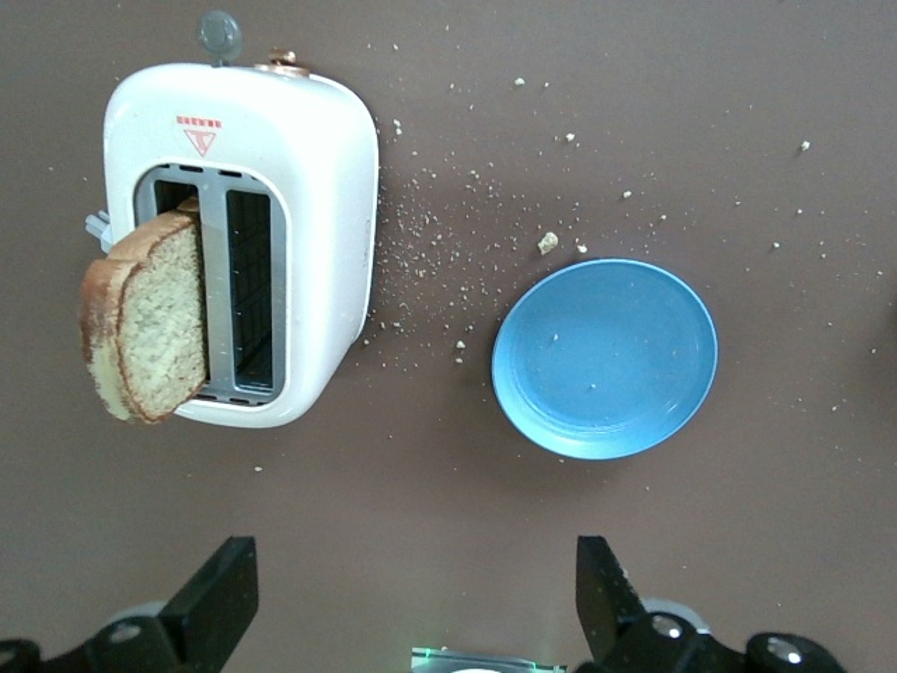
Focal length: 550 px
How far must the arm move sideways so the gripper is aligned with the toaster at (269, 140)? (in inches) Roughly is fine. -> Maybe 3 in to the left.
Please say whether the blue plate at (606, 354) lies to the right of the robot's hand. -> yes
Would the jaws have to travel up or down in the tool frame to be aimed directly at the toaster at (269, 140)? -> Go up.
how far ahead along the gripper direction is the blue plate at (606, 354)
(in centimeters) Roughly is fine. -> Approx. 34 cm.
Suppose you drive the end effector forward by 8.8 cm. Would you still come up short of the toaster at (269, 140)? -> yes
